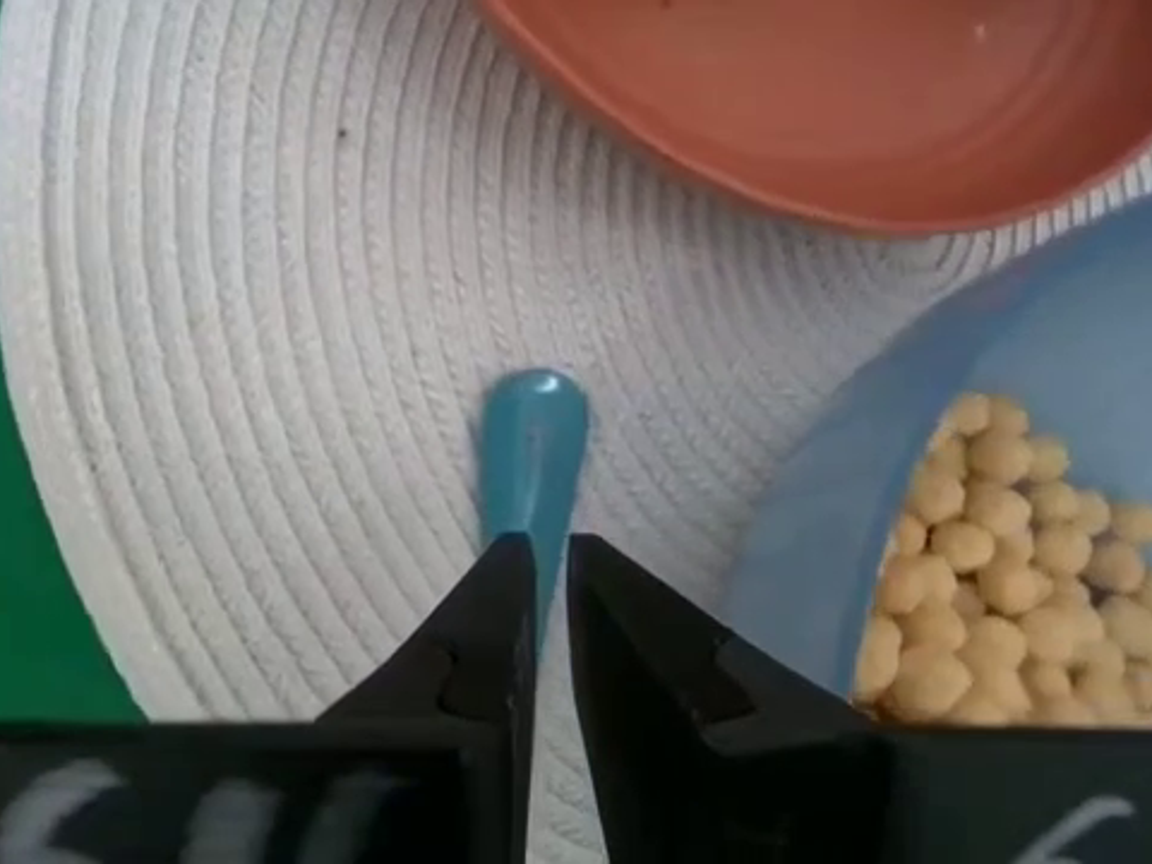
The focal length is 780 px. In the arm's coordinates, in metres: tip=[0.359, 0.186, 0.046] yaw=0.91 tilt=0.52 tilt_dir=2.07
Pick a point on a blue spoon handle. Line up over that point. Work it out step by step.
Blue spoon handle: at (534, 433)
Where the gripper would land: (472, 555)
Error right in the picture: about 0.011 m
Error up in the picture: about 0.024 m
Picture right, in the arm's axes = (cos(yaw), sin(yaw)) = (cos(0.91), sin(0.91)) = (0.614, 0.790)
Picture up, in the arm's axes = (-sin(yaw), cos(yaw)) = (-0.790, 0.614)
Move = error right * picture right + error up * picture up = 0.011 * (0.614, 0.790) + 0.024 * (-0.790, 0.614) = (-0.012, 0.023) m
Goal = tip + move = (0.359, 0.186) + (-0.012, 0.023) = (0.347, 0.209) m
Length of the move = sqrt((-0.012)^2 + 0.023^2) = 0.026 m
Lined up already (within 0.02 m)? 0.026 >= 0.02, so no
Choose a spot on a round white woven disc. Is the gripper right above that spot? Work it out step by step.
Round white woven disc: at (320, 226)
Where the gripper would land: (472, 555)
Error right in the picture: about -0.031 m
Error up in the picture: about 0.063 m
Picture right, in the arm's axes = (cos(yaw), sin(yaw)) = (cos(0.91), sin(0.91)) = (0.614, 0.790)
Picture up, in the arm's axes = (-sin(yaw), cos(yaw)) = (-0.790, 0.614)
Move = error right * picture right + error up * picture up = -0.031 * (0.614, 0.790) + 0.063 * (-0.790, 0.614) = (-0.069, 0.014) m
Goal = tip + move = (0.359, 0.186) + (-0.069, 0.014) = (0.290, 0.200) m
Length of the move = sqrt((-0.069)^2 + 0.014^2) = 0.070 m
Lined up (within 0.02 m)? 0.070 >= 0.02, so no
